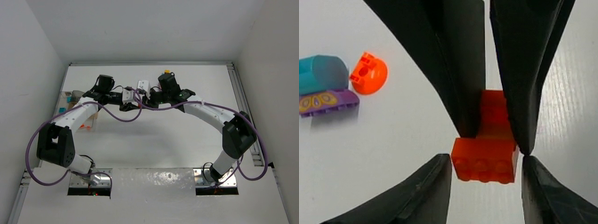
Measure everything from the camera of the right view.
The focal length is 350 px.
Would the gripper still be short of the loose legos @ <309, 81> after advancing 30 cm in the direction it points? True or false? false
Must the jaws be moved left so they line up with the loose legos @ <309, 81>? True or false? true
